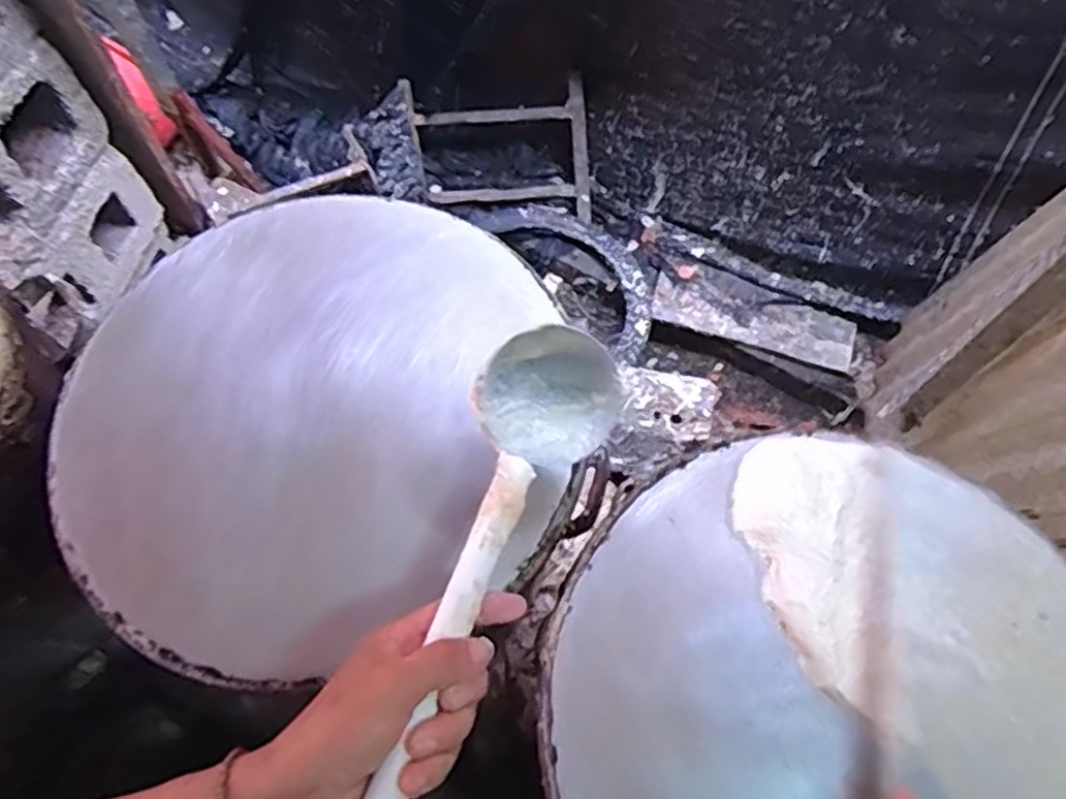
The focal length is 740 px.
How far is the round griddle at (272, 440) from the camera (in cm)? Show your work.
Endpoints: (379, 198), (175, 671)
Real size ≈ 38.5 cm
Size in pixels = √((379 - 175)² + (671 - 198)²) = 515 px
Depth = focal length × real size / size in pixels = 740 × 38.5 / 515 = 55.3 cm
